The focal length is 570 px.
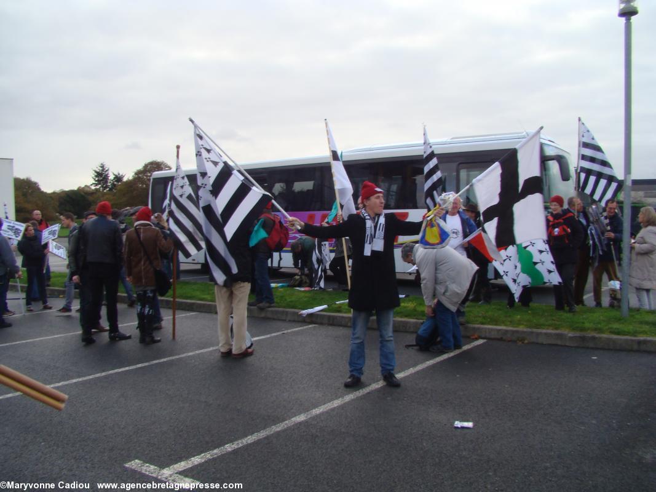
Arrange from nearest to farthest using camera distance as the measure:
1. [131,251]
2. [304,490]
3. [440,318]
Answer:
[304,490]
[440,318]
[131,251]

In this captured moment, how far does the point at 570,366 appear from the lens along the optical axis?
6363mm

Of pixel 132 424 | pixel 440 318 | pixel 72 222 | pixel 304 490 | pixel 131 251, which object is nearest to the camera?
pixel 304 490

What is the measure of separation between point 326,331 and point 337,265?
363 cm

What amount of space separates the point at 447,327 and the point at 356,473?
3580mm

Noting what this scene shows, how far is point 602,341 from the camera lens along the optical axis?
7.11 m

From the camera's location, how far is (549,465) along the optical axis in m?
3.86

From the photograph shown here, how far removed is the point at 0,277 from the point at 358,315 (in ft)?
25.9

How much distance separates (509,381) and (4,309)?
977cm

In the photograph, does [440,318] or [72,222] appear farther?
[72,222]

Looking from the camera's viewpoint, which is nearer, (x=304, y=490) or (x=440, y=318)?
(x=304, y=490)

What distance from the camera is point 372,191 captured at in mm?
5832

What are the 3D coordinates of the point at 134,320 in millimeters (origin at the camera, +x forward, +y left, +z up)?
(10594, 3617, -1384)

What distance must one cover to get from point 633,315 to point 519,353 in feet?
8.00

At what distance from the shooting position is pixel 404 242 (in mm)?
13680

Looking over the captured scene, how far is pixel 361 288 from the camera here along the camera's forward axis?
5762 mm

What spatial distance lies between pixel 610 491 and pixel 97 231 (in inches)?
290

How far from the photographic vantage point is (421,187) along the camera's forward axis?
1405 cm

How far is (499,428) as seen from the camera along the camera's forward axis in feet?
15.0

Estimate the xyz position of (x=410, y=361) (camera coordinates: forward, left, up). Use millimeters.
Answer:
(6762, -982, -1381)

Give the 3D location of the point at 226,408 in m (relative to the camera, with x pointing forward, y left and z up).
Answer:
(5.25, 0.94, -1.50)

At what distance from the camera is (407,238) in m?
13.6

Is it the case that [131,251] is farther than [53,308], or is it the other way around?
[53,308]
